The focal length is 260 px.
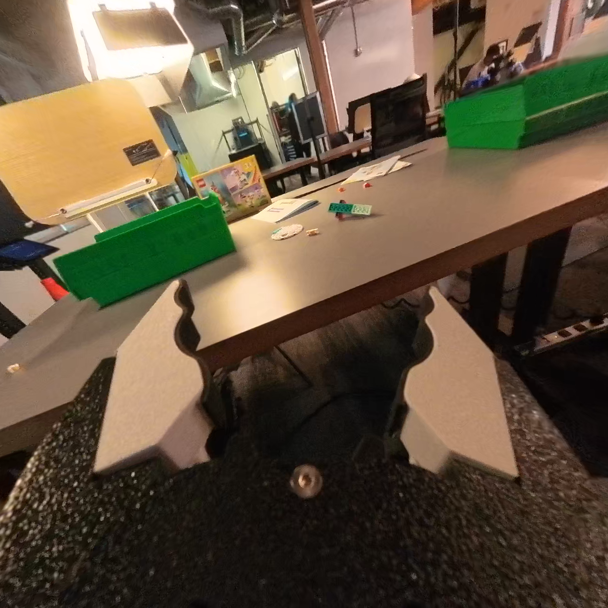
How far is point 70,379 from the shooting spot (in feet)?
0.936

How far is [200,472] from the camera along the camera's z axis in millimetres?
51

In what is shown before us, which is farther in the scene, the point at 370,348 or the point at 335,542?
the point at 370,348

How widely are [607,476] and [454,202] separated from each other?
0.828 m

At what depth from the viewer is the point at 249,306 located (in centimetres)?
30.0

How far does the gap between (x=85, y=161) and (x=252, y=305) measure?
0.607m

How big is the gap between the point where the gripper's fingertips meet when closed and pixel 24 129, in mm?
790

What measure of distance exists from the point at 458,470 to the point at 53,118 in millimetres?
874

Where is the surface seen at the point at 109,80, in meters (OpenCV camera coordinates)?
(-0.432, -0.498, 0.568)

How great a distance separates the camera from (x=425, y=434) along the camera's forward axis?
0.208ft

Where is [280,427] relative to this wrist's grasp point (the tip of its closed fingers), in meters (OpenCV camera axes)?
(-0.093, 0.505, 0.861)

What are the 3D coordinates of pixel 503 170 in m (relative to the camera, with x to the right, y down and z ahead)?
(0.327, -0.218, 0.417)

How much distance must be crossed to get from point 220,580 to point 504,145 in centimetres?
73.4

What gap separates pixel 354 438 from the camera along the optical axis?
2.931 feet

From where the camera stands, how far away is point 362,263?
30.3cm

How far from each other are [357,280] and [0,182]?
2175 millimetres

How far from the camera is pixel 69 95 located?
55.2 cm

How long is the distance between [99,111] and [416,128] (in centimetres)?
231.7

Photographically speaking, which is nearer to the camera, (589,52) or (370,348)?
(589,52)

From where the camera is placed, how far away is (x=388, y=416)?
36.24 inches

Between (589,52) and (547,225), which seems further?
(547,225)

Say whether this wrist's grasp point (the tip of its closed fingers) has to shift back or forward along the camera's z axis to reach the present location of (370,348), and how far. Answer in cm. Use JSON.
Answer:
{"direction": "forward", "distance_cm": 106.5}

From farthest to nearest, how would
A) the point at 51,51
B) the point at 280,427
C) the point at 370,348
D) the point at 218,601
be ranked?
the point at 51,51
the point at 370,348
the point at 280,427
the point at 218,601

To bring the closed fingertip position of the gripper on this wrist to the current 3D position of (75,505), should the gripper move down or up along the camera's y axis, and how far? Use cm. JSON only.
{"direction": "down", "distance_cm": 5.4}

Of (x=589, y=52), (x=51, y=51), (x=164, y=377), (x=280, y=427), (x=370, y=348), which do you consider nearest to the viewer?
(x=164, y=377)

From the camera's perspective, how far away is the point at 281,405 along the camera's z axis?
1.097 m

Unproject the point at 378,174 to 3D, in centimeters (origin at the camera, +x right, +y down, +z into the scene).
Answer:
(19.7, -34.2, 67.4)
